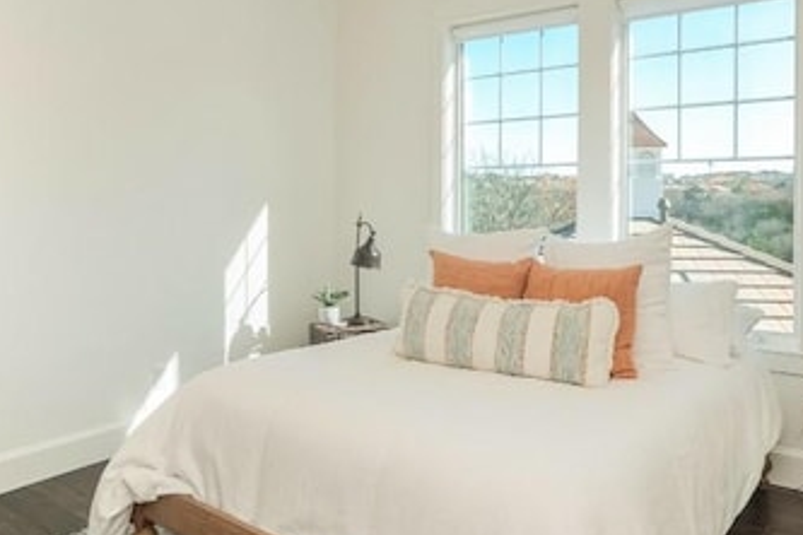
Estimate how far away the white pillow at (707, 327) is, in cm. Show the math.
Endpoints: (703, 281), (704, 362)
Physical size: about 31.6 cm
Size in pixels = sqrt((704 - 703)^2 + (362 - 281)^2) = 81 px
Focal length: about 700 px
Depth = focal length * physical size / size in pixels = 700 * 31.6 / 81 = 273.1 cm
